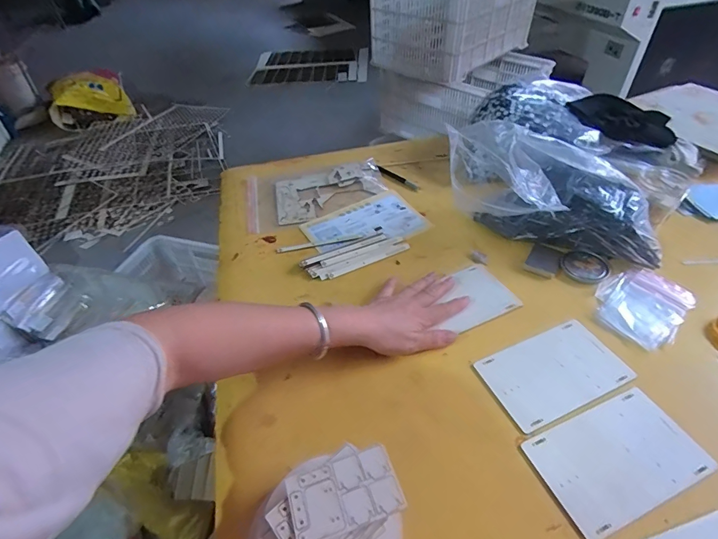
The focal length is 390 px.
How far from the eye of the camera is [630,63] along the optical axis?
2010mm

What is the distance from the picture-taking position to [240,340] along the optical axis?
0.396 metres

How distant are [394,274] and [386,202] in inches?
8.07

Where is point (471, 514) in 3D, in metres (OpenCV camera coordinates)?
(0.109, 0.237, 0.382)

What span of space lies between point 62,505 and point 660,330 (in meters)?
0.645

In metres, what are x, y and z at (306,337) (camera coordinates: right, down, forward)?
(-0.058, 0.075, 0.440)

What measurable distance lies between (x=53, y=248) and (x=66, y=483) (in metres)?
2.258

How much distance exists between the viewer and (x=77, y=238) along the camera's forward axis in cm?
205.3

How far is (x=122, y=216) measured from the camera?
2.161 meters

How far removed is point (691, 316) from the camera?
0.537m

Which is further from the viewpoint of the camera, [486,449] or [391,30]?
[391,30]

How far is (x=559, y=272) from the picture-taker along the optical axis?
60.9 centimetres

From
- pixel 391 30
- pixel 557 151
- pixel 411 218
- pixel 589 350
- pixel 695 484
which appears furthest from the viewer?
pixel 391 30

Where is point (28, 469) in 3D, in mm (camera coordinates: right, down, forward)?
(-175, 106, 209)

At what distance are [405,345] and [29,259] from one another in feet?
3.505

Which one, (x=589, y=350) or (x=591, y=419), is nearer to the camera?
(x=591, y=419)

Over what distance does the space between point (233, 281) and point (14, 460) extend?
0.452m

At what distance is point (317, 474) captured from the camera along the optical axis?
1.114 feet

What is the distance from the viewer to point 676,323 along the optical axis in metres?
0.529

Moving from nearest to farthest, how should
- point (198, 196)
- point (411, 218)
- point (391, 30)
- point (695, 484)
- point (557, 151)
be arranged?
point (695, 484) < point (557, 151) < point (411, 218) < point (391, 30) < point (198, 196)

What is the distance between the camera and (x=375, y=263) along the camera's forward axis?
0.648 meters

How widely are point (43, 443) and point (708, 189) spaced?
40.42 inches
